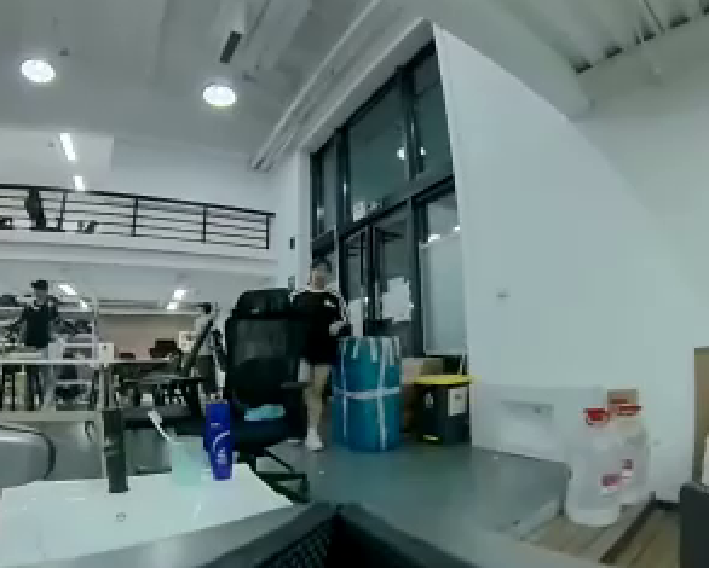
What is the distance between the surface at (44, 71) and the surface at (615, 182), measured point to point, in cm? 644.8 cm
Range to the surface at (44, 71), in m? 3.711 m
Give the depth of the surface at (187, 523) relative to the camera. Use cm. 52.3 cm
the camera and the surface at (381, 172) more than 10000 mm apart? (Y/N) N
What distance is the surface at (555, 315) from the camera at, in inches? 92.7 in
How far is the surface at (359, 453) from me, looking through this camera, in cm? 254.1 cm
